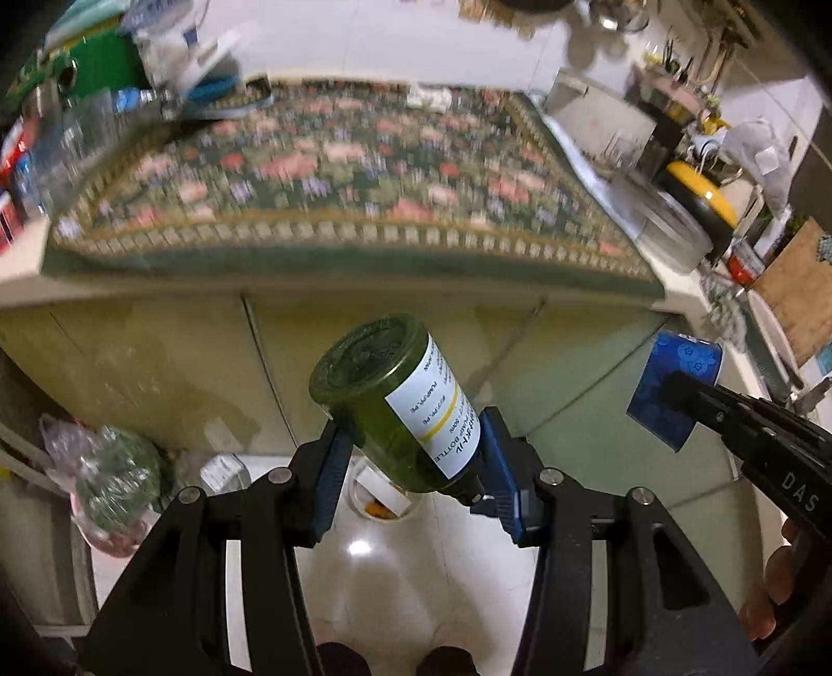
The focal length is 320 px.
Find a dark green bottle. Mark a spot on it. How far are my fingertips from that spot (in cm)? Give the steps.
Where the fingertips would meet: pixel (416, 419), depth ≈ 13.1 cm
Dark green bottle: pixel (385, 381), depth ≈ 8.1 cm
Ahead = object depth - fingertip depth = 8.1 - 13.1 = -5.0 cm
Right of the fingertips ≈ -0.8 cm
Down from the fingertips ≈ -2.3 cm
Straight-line distance = √(ahead² + right² + down²) = √((-5.0)² + (-0.8)² + (-2.3)²) = 5.6 cm
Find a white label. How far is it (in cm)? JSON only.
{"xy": [431, 404], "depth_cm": 8.8}
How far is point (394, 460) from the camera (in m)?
0.091
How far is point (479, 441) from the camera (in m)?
0.104
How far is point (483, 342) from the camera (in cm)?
40.4
